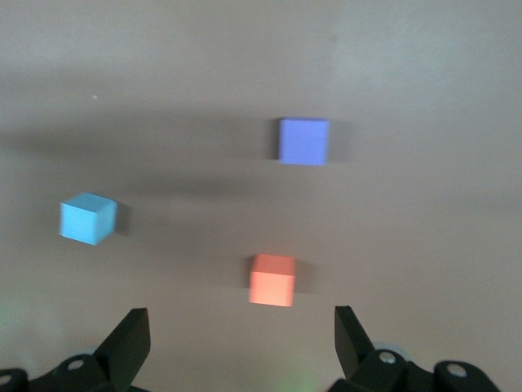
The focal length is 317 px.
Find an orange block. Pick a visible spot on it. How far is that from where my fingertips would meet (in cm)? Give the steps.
Where the fingertips would meet: at (242, 312), depth ≈ 16.4 cm
Orange block: at (272, 279), depth ≈ 51.3 cm
Ahead = object depth - fingertip depth = 51.3 - 16.4 = 34.9 cm
Right of the fingertips ≈ 2.7 cm
Down from the fingertips ≈ 7.4 cm
Total distance = √(ahead² + right² + down²) = √(34.9² + 2.7² + 7.4²) = 35.8 cm
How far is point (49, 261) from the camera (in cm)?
63.7
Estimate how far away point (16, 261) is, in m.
0.647
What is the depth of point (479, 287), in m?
0.532
